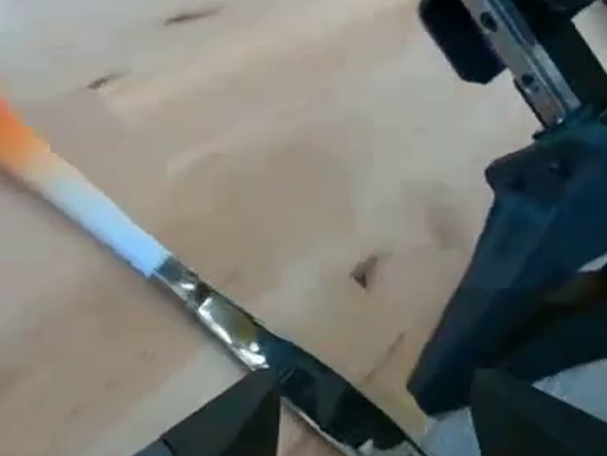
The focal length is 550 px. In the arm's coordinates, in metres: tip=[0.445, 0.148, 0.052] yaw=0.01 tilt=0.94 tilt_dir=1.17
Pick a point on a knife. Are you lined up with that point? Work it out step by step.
Knife: at (237, 335)
Where the gripper would land if lowered straight down: (267, 449)
Gap right in the image: about -0.012 m
Gap up in the image: about 0.032 m
Image right, in the arm's axes = (cos(yaw), sin(yaw)) = (cos(0.01), sin(0.01)) = (1.000, 0.010)
Image up, in the arm's axes = (-sin(yaw), cos(yaw)) = (-0.010, 1.000)
Move = gap right * image right + gap up * image up = -0.012 * (1.000, 0.010) + 0.032 * (-0.010, 1.000) = (-0.012, 0.032) m
New position = tip + move = (0.445, 0.148) + (-0.012, 0.032) = (0.433, 0.180) m
Length of the move = sqrt((-0.012)^2 + 0.032^2) = 0.034 m
Lined up (within 0.02 m)? 0.034 >= 0.02, so no
